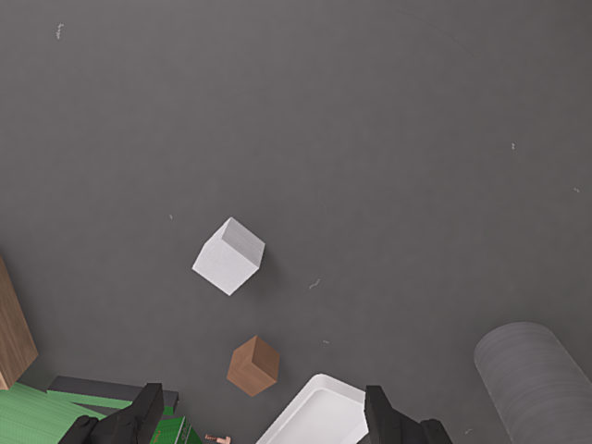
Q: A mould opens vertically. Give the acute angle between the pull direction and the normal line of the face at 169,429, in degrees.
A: 90
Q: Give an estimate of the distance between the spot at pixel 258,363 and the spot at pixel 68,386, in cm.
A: 14
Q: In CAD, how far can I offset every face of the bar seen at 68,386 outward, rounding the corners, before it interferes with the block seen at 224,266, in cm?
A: 12
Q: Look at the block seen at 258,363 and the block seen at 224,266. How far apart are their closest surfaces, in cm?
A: 5
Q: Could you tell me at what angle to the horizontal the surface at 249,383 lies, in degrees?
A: 0
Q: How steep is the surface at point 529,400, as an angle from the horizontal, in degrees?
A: 90
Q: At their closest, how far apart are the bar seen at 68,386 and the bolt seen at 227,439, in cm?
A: 4
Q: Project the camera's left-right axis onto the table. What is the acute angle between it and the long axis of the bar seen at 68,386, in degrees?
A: 8
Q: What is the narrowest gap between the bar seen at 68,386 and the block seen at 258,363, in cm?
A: 6
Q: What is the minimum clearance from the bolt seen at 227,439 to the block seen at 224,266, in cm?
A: 15
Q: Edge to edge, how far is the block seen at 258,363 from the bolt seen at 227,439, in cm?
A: 8
